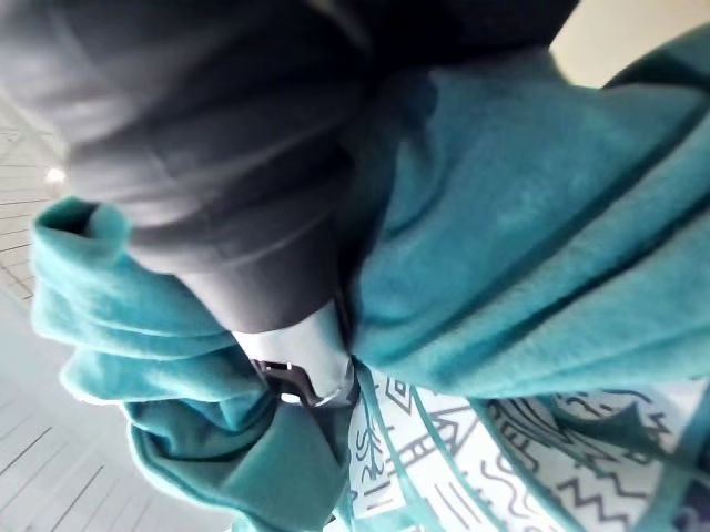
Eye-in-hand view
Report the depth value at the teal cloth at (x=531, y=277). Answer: 6.1 centimetres.
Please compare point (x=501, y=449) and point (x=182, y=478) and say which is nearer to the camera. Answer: Point (x=501, y=449).
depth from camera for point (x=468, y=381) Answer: 6.9 centimetres.
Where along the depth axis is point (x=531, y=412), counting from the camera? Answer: 7.6 centimetres.
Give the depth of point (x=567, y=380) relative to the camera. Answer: 6.3 centimetres.
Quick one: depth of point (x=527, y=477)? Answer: 6.9 centimetres.
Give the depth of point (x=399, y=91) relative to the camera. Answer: 6.3 centimetres.
